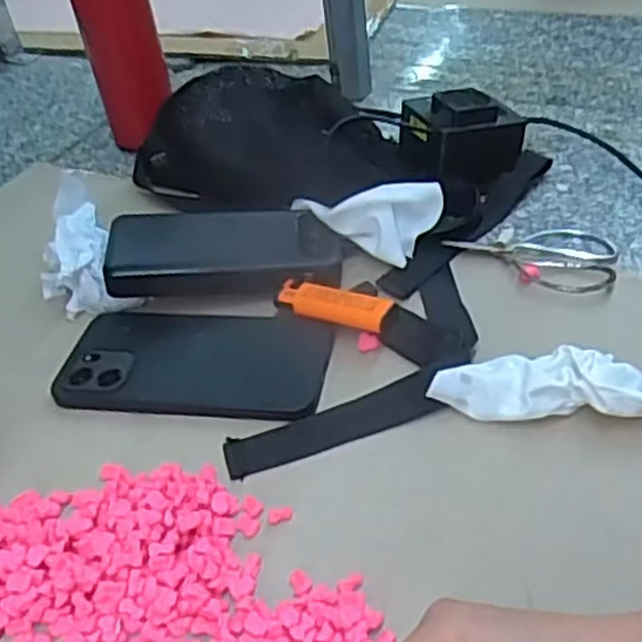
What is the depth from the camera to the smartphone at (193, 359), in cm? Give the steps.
Edges: (65, 359), (326, 373)
Physical span parallel to the image plane: about 16.2 cm
Span in the image = sqrt((326 - 65)^2 + (373 - 359)^2) = 261 px
Focal length: about 790 px
Depth = focal length * physical span / span in the image = 790 * 16.2 / 261 = 49.0 cm
